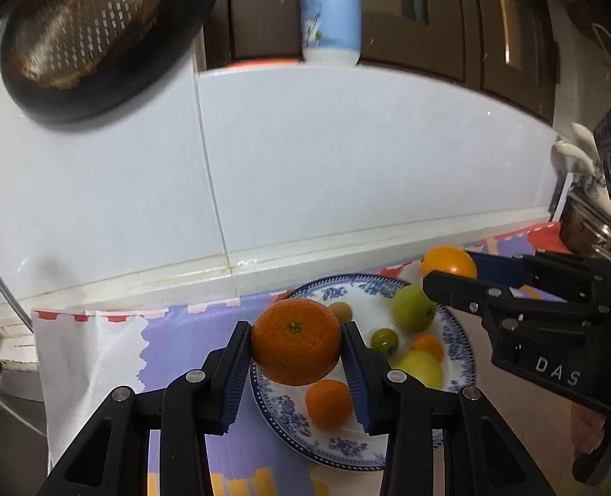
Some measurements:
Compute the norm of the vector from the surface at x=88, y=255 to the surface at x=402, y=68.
around 44.5 centimetres
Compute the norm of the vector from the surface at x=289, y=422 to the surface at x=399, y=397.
around 14.5 centimetres
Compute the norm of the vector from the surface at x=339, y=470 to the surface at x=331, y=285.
around 19.9 centimetres
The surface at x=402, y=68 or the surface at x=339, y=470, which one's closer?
the surface at x=339, y=470
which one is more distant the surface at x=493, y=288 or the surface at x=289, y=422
the surface at x=289, y=422
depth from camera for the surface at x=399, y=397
around 6.3 centimetres
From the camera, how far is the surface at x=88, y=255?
around 21.6 centimetres
